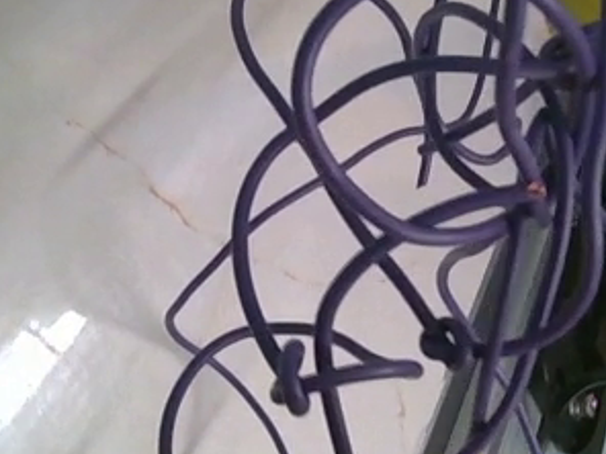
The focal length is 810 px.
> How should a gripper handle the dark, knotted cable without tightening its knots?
It should grasp a loose loop gently and avoid pulling hard on the ends.
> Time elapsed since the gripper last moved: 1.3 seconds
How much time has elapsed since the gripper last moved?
The gripper last moved 1.3 seconds ago.
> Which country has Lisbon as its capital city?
Lisbon is the capital city of Portugal.
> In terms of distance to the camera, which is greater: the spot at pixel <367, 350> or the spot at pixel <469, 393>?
spot at pixel <469, 393>
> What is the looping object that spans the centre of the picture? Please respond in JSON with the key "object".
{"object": "tangled cable"}
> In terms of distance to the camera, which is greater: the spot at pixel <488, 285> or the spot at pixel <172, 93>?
spot at pixel <488, 285>
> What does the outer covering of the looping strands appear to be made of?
Flexible plastic or rubber
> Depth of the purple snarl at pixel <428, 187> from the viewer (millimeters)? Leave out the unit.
267
